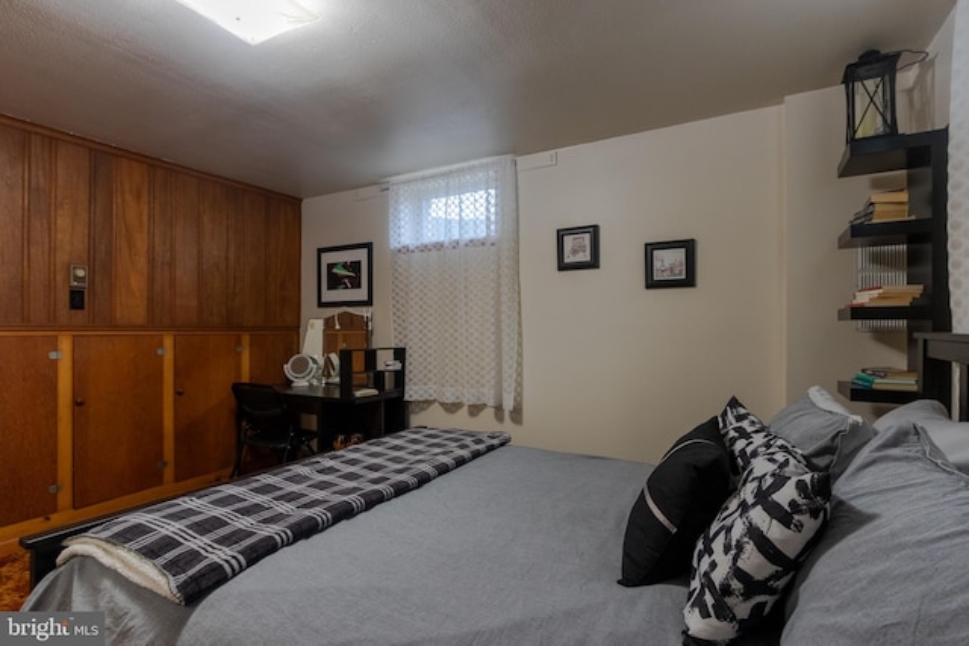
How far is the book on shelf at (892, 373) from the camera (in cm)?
187.8
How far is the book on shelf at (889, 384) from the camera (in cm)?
183.8
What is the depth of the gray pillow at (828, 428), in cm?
113.4
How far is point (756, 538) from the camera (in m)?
0.81
